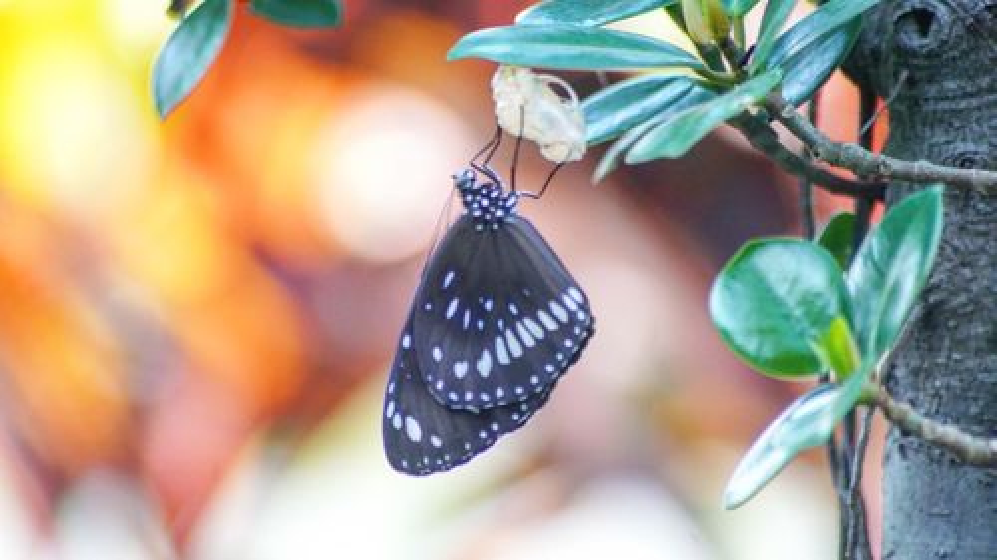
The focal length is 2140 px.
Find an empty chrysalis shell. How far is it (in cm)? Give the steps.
Pixel: (539, 112)
Edges: (495, 70), (583, 154)
Span in pixels = √((583 - 495)² + (154 - 70)²) = 122 px
Real span ≈ 1.8 cm
Depth = focal length · real span / span in pixels = 2140 · 1.8 / 122 = 31.6 cm
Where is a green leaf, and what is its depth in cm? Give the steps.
Pixel: (571, 48)
Edges: (455, 44), (700, 62)
Span in pixels = √((700 - 455)² + (62 - 44)²) = 246 px
Real span ≈ 3.4 cm
Depth = focal length · real span / span in pixels = 2140 · 3.4 / 246 = 29.6 cm
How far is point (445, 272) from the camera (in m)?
0.412
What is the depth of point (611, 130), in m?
0.317
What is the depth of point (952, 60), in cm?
32.6
